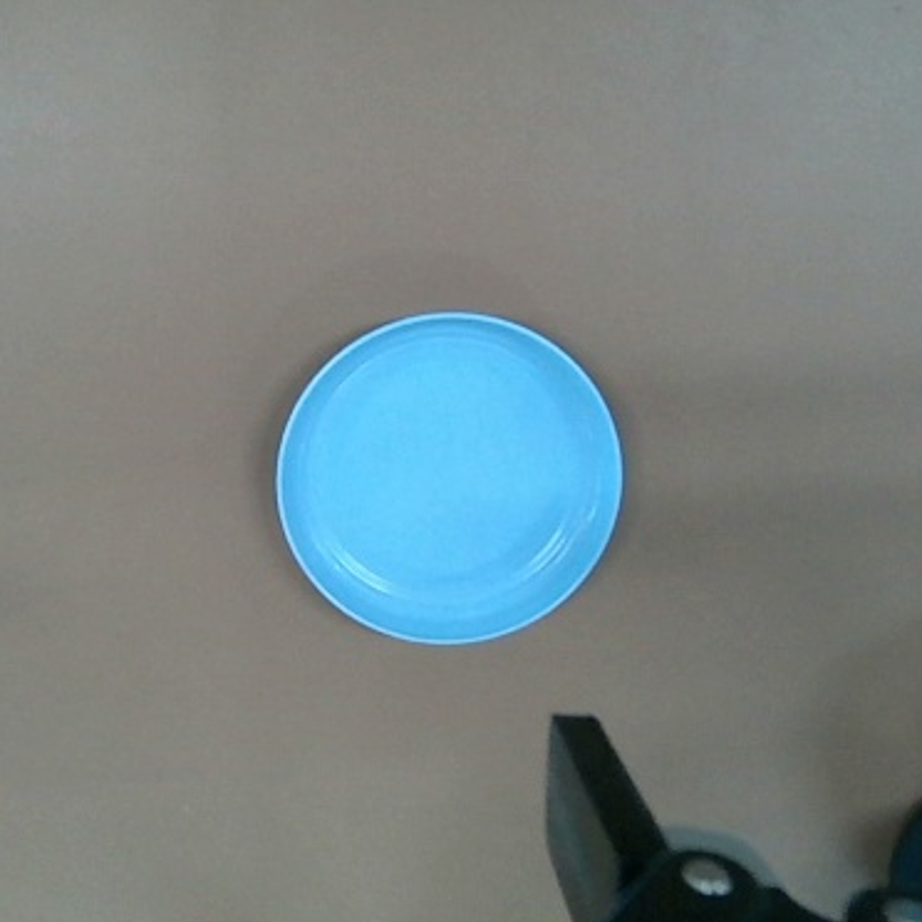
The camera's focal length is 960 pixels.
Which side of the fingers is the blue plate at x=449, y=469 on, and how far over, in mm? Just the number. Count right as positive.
80
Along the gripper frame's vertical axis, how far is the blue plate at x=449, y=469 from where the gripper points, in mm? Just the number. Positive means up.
-35
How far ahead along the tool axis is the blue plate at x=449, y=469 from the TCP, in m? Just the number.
0.401
